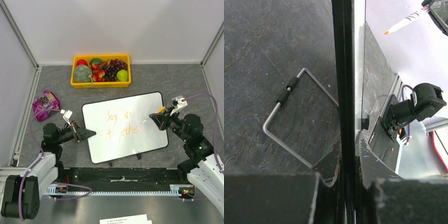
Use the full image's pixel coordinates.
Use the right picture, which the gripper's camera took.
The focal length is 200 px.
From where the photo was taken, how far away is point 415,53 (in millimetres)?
751

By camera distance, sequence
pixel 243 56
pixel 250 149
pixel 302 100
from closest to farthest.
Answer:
pixel 250 149, pixel 243 56, pixel 302 100

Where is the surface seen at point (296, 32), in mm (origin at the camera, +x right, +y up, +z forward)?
(-70, 144, 363)

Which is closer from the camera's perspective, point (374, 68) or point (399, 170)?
point (399, 170)

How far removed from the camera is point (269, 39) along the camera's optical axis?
0.302m

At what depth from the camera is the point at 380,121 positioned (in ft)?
1.700

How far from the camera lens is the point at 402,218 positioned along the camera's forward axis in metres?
0.028

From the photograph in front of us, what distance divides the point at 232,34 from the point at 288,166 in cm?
17.9

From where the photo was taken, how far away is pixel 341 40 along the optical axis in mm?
61

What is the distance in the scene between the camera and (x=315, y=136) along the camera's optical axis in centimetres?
30.9

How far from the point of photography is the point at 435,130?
0.935 metres

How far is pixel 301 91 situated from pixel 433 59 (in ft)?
2.056

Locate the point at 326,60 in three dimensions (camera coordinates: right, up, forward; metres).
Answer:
(-0.020, 0.105, 0.410)

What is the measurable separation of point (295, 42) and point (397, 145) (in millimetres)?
380

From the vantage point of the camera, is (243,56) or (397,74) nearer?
(243,56)

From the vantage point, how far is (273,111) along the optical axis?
261mm

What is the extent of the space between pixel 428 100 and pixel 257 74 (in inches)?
15.40

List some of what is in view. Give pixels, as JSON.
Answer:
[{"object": "wire stand", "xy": [282, 96]}]
